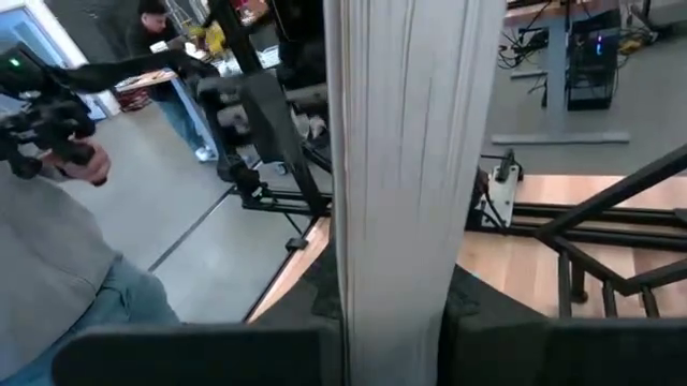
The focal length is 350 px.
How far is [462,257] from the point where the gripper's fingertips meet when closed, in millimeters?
610

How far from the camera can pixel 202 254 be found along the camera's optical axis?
2243mm

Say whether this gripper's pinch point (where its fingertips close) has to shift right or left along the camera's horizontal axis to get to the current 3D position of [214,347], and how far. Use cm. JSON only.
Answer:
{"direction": "left", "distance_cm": 2.3}

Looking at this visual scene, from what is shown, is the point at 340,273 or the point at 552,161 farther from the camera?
the point at 552,161

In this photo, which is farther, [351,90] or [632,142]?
[632,142]

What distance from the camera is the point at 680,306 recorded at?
18.93 inches

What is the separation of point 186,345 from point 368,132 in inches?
1.47

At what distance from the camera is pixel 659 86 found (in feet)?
7.53

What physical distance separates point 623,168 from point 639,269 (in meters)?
1.67

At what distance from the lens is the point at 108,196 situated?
341.2 centimetres

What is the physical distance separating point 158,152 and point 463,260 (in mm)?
4008

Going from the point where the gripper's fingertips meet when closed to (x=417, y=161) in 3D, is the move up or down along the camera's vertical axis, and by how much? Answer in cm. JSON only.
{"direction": "up", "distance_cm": 2.3}

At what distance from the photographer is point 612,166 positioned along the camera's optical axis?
1868 mm

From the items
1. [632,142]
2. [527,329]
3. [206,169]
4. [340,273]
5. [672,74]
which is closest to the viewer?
[527,329]

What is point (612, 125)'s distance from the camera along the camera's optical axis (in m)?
2.13

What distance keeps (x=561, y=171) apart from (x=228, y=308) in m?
1.99

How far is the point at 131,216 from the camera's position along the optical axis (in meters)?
2.96

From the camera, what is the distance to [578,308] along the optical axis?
1.716 feet

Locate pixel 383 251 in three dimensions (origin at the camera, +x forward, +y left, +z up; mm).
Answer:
(61, -7, -11)

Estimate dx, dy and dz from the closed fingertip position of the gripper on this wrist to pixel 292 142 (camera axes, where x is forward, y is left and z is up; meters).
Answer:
(0.159, 0.049, 0.056)

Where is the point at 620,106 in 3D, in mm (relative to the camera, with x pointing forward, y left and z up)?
(2251, -1822, 550)

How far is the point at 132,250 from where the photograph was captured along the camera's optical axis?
8.241 feet

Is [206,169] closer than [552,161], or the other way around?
[552,161]

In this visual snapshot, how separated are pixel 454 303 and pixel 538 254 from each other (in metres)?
0.65

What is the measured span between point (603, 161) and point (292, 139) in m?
2.24

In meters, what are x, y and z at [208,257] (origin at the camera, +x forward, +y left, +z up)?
(2.192, 0.844, -0.424)

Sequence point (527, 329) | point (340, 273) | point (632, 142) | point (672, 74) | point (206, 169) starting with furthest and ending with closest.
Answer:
point (206, 169), point (672, 74), point (632, 142), point (340, 273), point (527, 329)
